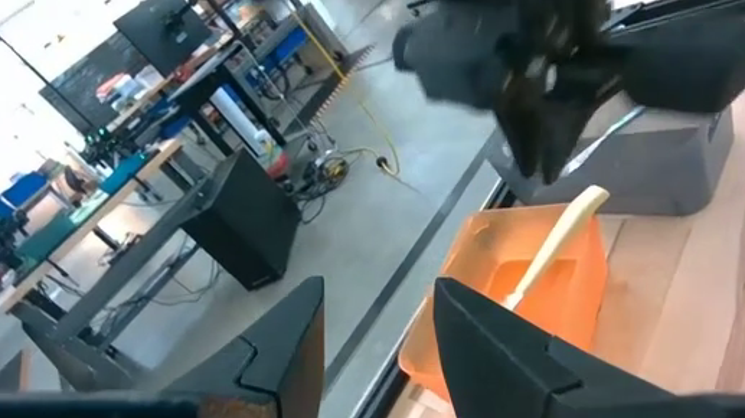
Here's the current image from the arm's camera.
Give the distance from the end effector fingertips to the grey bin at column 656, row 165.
38.8 centimeters.
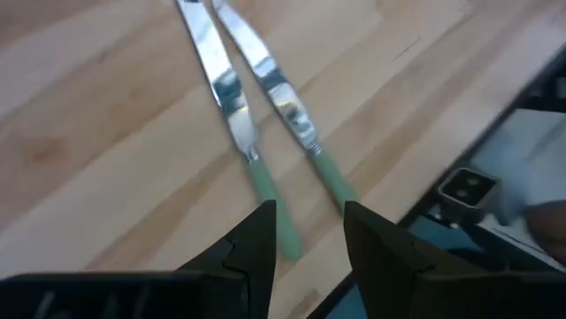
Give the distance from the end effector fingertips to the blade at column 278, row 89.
11.3 centimeters.
